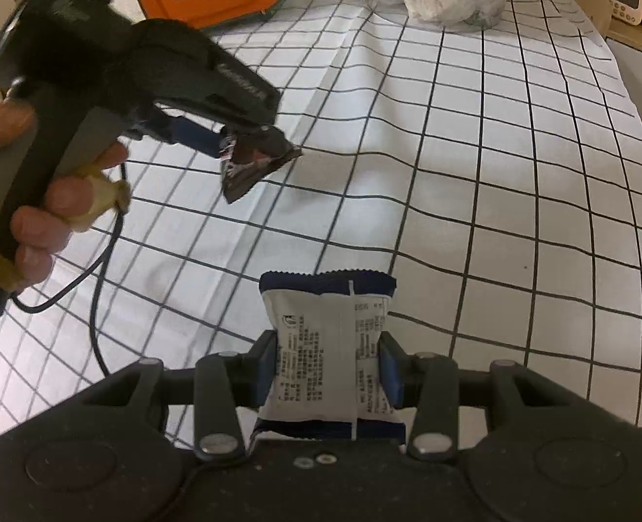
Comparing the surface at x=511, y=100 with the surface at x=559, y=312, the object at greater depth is the surface at x=511, y=100.
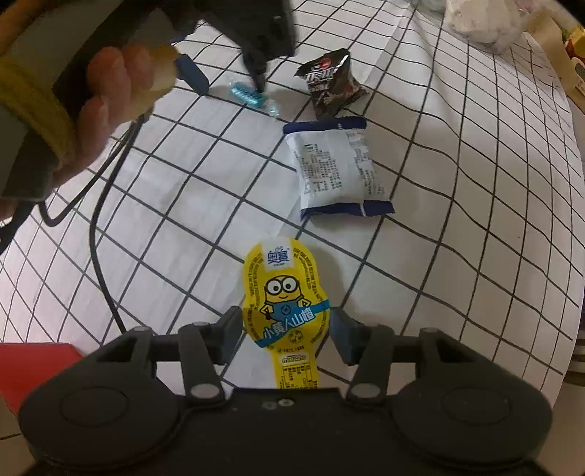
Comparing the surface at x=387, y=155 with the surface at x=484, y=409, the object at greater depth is the surface at x=387, y=155.
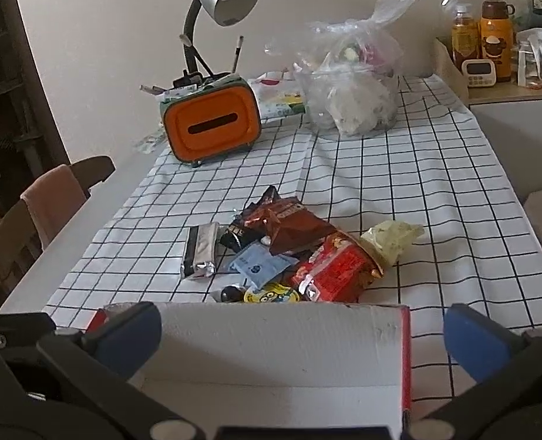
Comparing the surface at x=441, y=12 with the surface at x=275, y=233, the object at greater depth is the surface at x=441, y=12.
